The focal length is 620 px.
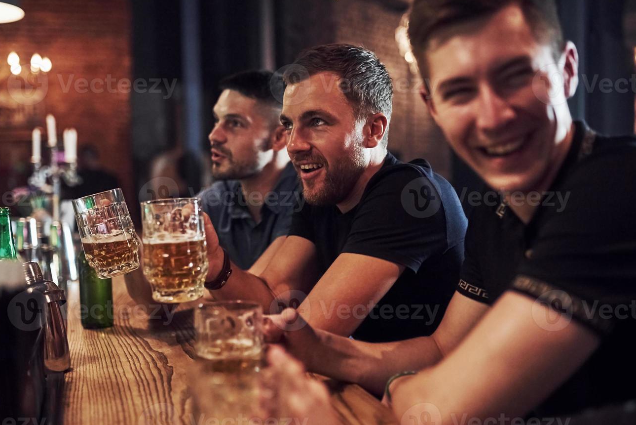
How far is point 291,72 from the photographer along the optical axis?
1782 millimetres

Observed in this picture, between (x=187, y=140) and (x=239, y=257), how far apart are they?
3.03 metres

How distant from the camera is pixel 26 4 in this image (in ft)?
25.8

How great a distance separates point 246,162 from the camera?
8.46 feet

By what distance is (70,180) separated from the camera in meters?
4.27

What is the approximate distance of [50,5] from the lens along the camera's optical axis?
7960 mm

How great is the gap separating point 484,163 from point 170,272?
61 centimetres

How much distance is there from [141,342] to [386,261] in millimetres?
592

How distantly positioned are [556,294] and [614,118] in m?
2.84

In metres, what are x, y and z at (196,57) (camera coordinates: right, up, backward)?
(-1.06, 1.35, -5.44)

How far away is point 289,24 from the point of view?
19.0 feet

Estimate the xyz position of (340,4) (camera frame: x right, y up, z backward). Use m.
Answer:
(0.26, 2.42, -7.23)

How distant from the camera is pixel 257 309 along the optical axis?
3.09 feet

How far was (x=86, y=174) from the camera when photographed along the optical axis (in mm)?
6774

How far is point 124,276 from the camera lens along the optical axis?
2.01m

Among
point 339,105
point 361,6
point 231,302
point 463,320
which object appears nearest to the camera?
point 231,302

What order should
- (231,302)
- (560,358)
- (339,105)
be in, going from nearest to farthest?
1. (560,358)
2. (231,302)
3. (339,105)

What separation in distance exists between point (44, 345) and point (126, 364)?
0.17 metres

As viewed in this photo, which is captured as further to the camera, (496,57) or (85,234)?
(85,234)

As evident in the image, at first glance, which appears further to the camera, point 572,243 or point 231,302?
point 231,302

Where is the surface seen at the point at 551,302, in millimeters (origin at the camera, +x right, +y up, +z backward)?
(283, -109, -748)

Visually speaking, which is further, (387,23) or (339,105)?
(387,23)

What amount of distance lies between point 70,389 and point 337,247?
0.90m
